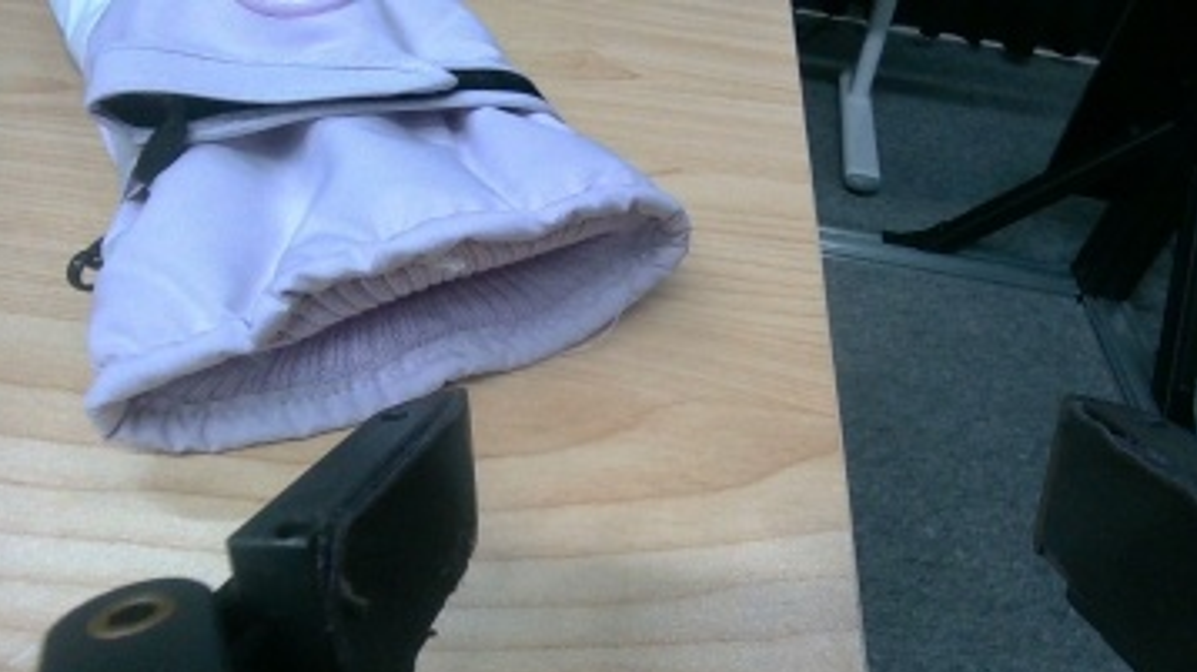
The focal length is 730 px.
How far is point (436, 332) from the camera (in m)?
0.149
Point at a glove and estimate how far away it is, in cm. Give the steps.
Pixel: (376, 239)
Edges: (113, 227), (650, 182)
Span in pixels = sqrt((650 - 113)^2 + (227 - 182)^2) = 539 px
True span ≈ 10.3 cm
Depth = focal length * true span / span in pixels = 730 * 10.3 / 539 = 13.9 cm
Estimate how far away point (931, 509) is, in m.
0.914
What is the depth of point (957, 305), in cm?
119.9
